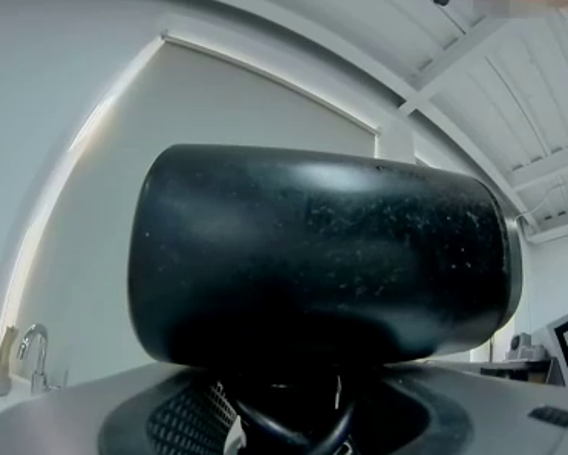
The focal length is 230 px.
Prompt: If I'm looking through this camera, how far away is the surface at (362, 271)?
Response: 6.7 cm

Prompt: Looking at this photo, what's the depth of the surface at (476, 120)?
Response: 173.0 cm

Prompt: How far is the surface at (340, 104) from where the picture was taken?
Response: 157.1 cm

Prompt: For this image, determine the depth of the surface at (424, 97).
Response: 148.7 cm

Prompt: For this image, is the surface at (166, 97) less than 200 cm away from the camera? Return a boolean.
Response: True

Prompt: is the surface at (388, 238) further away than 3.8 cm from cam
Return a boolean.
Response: True

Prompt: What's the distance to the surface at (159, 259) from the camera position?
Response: 6.8 cm

